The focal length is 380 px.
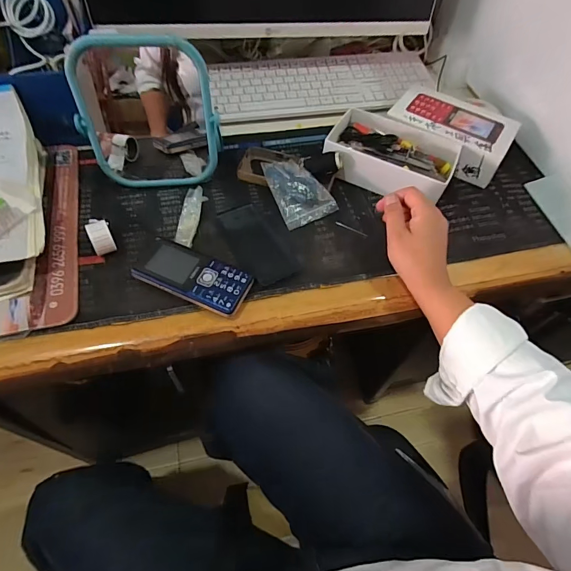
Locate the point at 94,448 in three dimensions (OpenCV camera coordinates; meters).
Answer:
(-0.450, 0.383, 0.889)

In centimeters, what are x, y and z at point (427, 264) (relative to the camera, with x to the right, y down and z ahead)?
(15.3, -2.3, 40.9)

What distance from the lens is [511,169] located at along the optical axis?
0.57 metres

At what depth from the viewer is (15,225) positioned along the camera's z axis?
0.40 meters

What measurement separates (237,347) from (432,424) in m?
0.82

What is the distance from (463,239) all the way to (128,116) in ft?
8.36

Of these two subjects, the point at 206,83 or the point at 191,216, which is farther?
the point at 191,216

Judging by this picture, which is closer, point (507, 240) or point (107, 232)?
point (107, 232)

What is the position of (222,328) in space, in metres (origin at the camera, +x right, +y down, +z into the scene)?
(-0.068, 0.047, 0.409)

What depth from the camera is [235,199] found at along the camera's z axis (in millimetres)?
505

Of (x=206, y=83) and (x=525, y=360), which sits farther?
(x=206, y=83)

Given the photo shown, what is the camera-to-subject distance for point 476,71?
0.66 metres

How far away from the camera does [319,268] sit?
0.45 meters

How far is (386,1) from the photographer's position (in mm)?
768

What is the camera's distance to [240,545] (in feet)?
1.70

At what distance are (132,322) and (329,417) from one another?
0.24 metres

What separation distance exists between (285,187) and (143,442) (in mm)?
766

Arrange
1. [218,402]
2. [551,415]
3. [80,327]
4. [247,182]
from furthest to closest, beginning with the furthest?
[247,182] → [218,402] → [80,327] → [551,415]

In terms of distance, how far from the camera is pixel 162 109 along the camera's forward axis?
1.06 metres

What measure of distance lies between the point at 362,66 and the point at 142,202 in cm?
45.8

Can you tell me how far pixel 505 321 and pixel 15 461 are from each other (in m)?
1.20

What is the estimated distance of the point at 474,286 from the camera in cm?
46.5

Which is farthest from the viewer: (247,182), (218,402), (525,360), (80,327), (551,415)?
(247,182)
